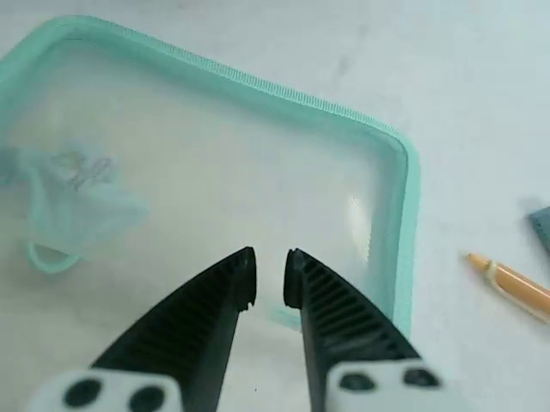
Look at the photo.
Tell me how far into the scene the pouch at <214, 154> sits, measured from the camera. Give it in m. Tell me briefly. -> Seen from the camera, the pouch at <214, 154> lies at a depth of 0.218 metres.
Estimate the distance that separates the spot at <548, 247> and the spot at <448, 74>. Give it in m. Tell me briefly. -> The spot at <548, 247> and the spot at <448, 74> sit about 0.120 metres from each other.
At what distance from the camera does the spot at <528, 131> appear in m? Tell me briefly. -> The range from the camera to the spot at <528, 131> is 0.244 metres.
